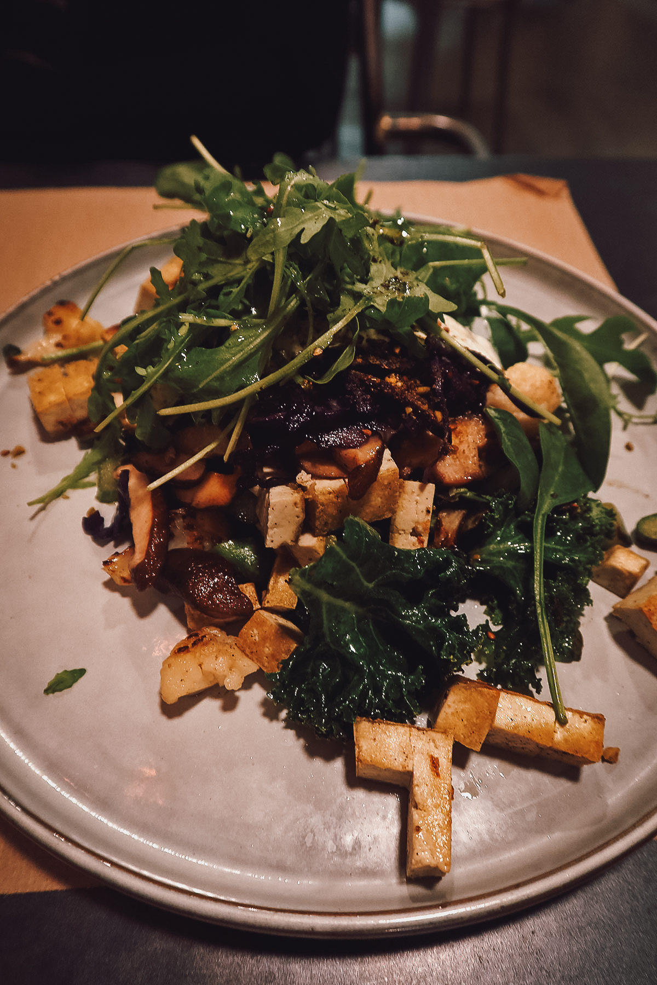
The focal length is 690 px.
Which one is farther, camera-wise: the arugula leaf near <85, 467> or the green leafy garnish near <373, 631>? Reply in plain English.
I think the arugula leaf.
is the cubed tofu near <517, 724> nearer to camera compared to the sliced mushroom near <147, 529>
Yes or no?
Yes
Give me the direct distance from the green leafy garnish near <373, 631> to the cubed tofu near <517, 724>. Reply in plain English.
Best guess: 5.3 cm.
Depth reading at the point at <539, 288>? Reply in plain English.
The point at <539, 288> sits about 35.3 cm away.
